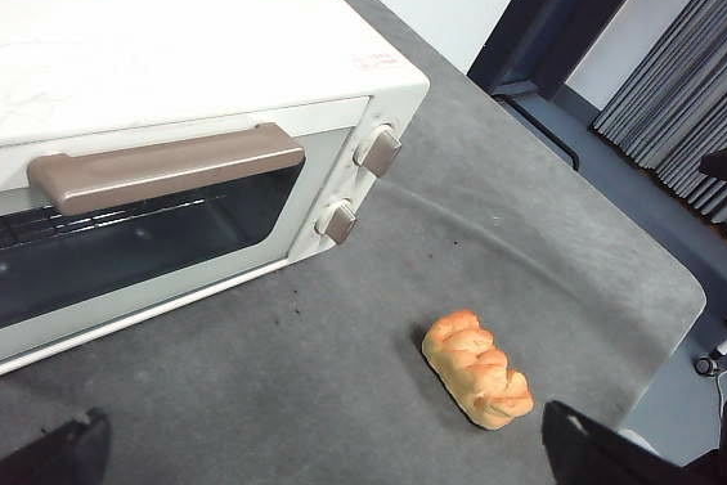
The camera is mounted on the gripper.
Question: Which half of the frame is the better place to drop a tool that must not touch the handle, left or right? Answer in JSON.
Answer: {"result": "right"}

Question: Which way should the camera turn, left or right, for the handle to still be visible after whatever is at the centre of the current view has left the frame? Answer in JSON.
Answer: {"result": "left"}

